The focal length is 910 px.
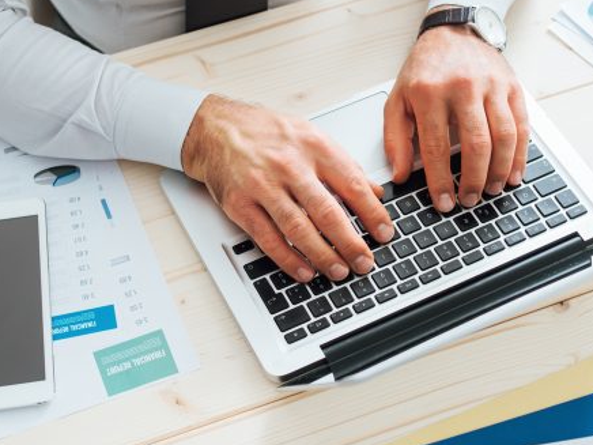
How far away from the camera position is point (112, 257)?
0.85m

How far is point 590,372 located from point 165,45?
56cm

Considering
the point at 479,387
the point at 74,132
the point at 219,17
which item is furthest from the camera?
the point at 219,17

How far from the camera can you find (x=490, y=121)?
0.86m

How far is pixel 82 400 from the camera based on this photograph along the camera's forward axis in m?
0.77

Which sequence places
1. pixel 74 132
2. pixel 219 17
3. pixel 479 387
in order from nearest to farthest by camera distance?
1. pixel 479 387
2. pixel 74 132
3. pixel 219 17

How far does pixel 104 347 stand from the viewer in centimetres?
79

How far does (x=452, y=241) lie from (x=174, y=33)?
1.74 ft

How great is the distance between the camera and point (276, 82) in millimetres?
966

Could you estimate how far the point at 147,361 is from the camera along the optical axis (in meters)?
0.78

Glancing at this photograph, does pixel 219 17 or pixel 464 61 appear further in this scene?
pixel 219 17

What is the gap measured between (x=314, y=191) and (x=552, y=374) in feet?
0.87

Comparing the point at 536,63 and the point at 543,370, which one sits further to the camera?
the point at 536,63

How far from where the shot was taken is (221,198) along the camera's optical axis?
0.85m

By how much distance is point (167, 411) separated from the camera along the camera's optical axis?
0.76m

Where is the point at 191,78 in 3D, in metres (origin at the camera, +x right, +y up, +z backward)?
(-0.11, 0.15, -0.98)

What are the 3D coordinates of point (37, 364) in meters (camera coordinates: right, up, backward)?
(-0.22, -0.12, -0.78)

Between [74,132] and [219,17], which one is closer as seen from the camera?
[74,132]

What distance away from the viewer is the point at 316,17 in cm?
102

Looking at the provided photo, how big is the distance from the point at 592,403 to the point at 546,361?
52 mm

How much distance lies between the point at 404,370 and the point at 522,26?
0.44 meters

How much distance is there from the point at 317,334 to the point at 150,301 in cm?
16

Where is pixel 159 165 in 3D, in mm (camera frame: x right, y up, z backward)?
(-136, 57, -915)
